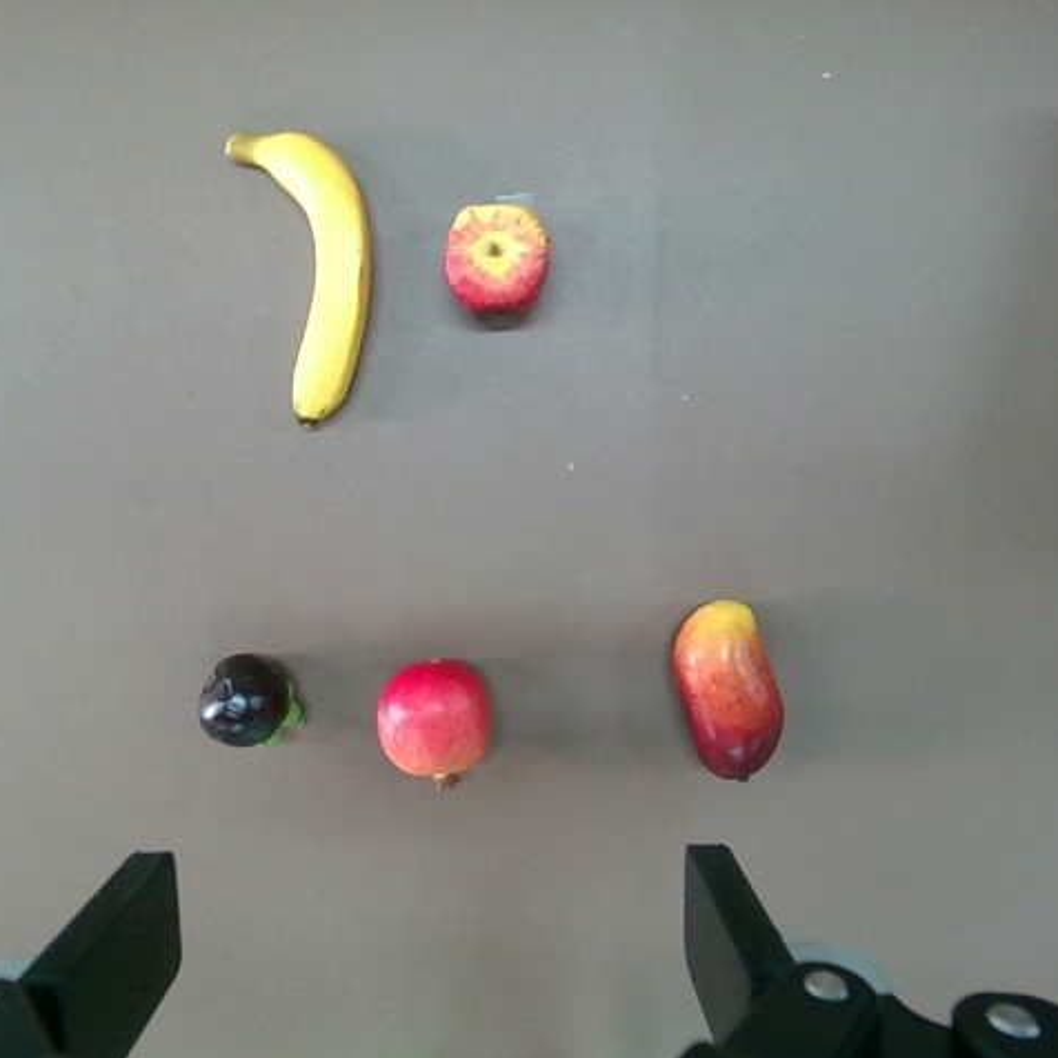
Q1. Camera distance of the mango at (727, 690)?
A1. Estimated at 55.6 centimeters.

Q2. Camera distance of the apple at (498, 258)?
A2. Estimated at 51.3 centimeters.

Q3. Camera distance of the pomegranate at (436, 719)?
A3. Estimated at 55.4 centimeters.

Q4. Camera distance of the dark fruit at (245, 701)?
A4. Estimated at 56.8 centimeters.

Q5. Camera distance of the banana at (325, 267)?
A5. Estimated at 54.3 centimeters.

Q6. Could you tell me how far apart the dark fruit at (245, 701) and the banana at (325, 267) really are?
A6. It's about 28.5 centimeters.

